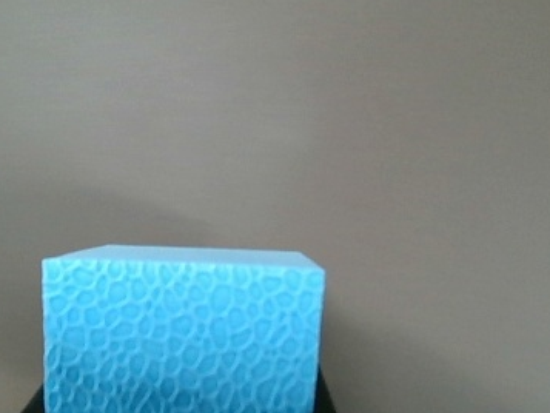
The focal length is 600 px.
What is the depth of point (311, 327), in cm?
12.6
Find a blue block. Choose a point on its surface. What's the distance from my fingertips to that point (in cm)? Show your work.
Where the fingertips would meet: pixel (192, 390), depth: about 16.4 cm
Blue block: pixel (182, 359), depth: about 12.5 cm
Ahead = object depth - fingertip depth = 12.5 - 16.4 = -3.9 cm
Right of the fingertips: about 0.0 cm
Down from the fingertips: about -2.1 cm
Distance = sqrt(ahead^2 + right^2 + down^2) = sqrt((-3.9)^2 + 0.0^2 + (-2.1)^2) = 4.4 cm
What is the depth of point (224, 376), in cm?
12.5
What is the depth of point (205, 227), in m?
0.223
